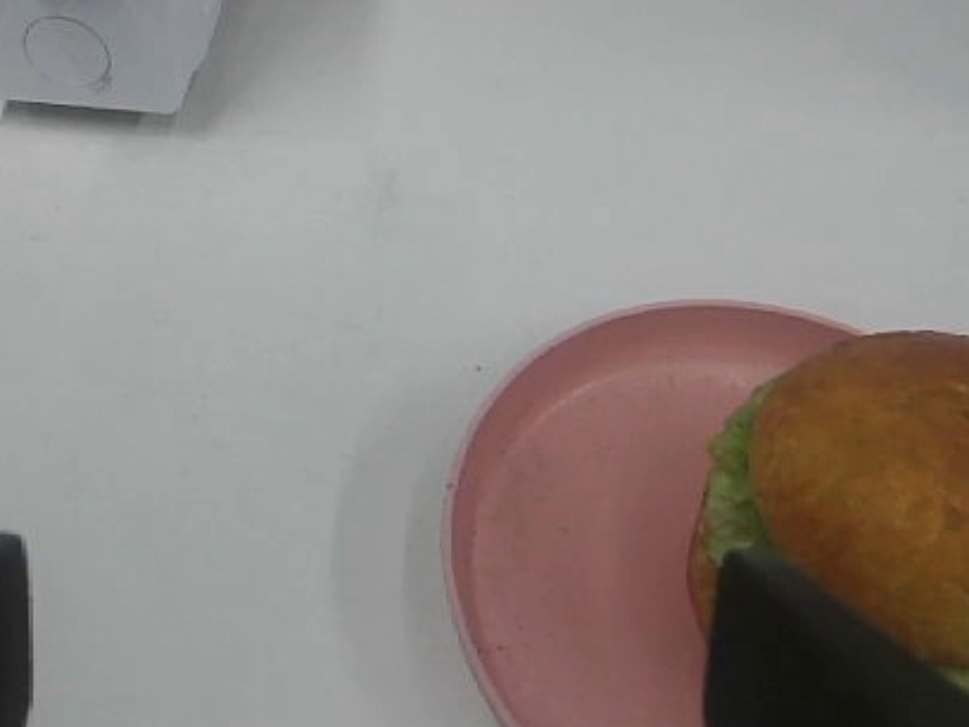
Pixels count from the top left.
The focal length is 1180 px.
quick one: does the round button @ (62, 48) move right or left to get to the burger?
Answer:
right
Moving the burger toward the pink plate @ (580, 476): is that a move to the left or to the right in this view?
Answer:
left
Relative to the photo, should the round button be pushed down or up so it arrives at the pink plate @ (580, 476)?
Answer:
down
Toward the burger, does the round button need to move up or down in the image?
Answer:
down
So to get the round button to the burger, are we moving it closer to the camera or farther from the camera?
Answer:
closer
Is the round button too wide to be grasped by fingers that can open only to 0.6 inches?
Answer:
yes
